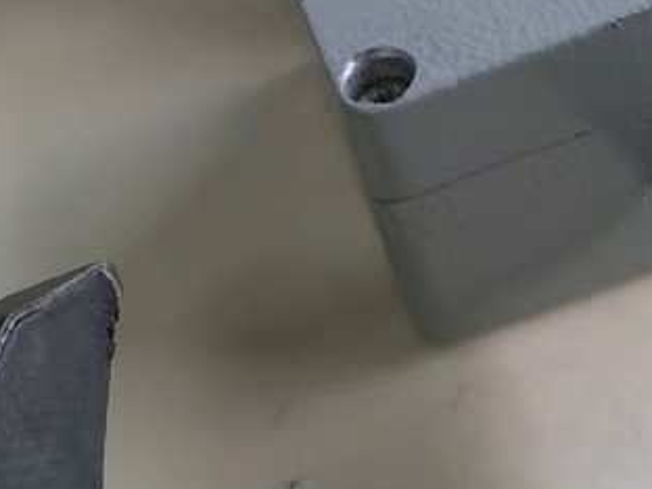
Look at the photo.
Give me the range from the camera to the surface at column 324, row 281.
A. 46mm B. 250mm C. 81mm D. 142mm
D. 142mm
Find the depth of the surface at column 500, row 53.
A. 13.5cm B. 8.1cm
B. 8.1cm
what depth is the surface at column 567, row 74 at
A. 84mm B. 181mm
A. 84mm
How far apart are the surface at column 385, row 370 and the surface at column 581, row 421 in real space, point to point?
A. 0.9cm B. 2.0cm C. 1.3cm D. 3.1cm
D. 3.1cm
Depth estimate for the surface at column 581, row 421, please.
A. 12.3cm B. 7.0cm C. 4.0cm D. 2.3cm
A. 12.3cm
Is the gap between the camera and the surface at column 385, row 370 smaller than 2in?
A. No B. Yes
A. No
